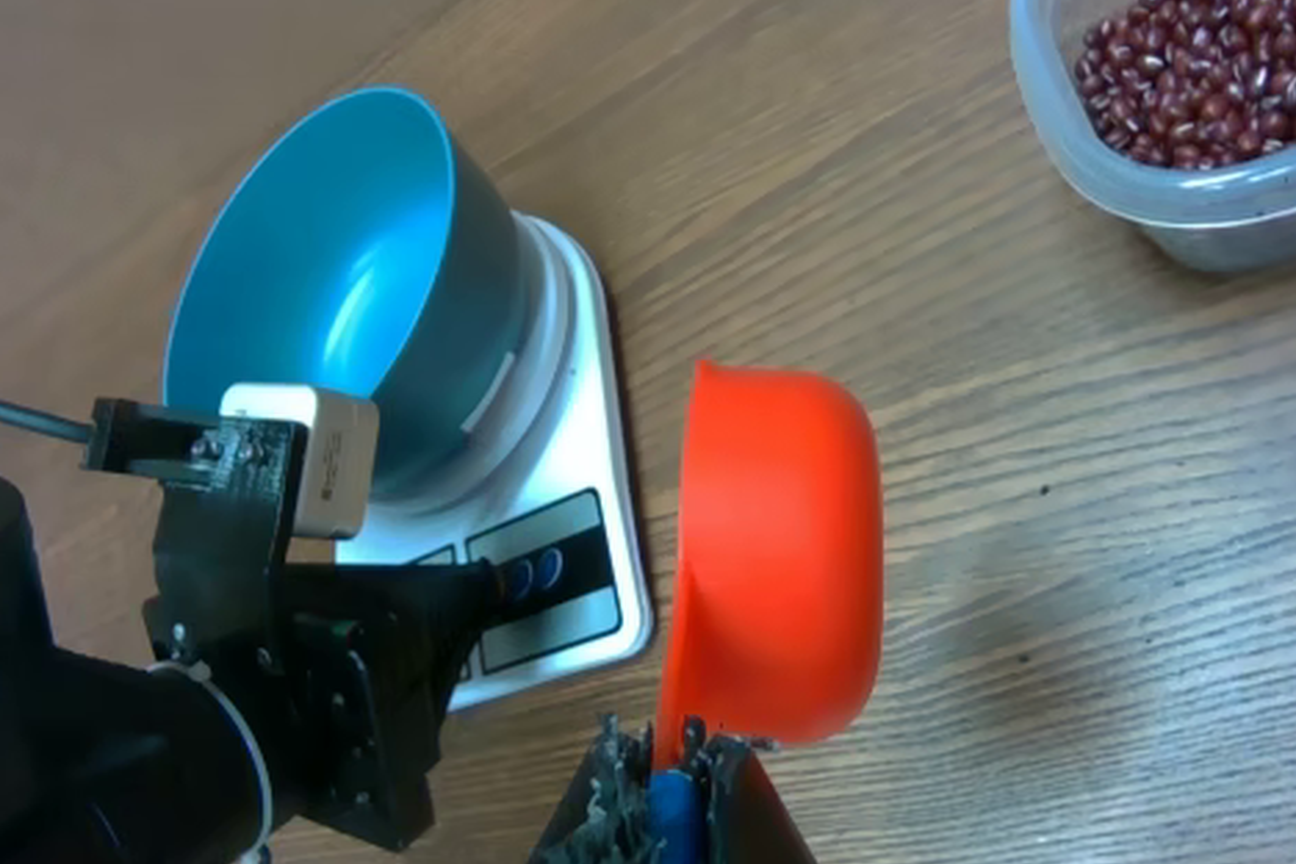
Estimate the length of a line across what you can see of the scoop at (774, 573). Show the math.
Physical size ≈ 2.6 cm
Edges: (680, 564), (881, 584)
Apparent size = √((881 − 680)² + (584 − 564)²) = 202 px
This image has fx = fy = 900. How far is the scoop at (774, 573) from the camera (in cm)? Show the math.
Distance = focal length × physical size ÷ apparent size = 900 × 2.6 ÷ 202 = 11.6 cm
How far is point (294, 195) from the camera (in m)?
0.395
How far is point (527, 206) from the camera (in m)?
0.454
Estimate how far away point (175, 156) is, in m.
0.652
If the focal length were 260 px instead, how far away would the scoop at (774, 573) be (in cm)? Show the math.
Distance = focal length × physical size ÷ apparent size = 260 × 2.6 ÷ 202 = 3.3 cm
